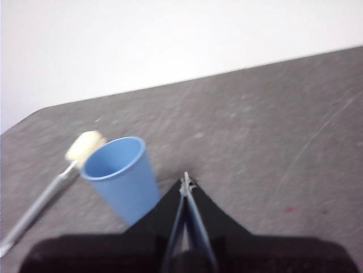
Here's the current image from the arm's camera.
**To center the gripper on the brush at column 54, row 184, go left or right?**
left

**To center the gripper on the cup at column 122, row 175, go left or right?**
left

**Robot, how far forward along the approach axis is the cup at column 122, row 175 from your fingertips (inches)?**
5.3 inches

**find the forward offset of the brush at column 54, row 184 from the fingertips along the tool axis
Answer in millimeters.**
290 millimeters

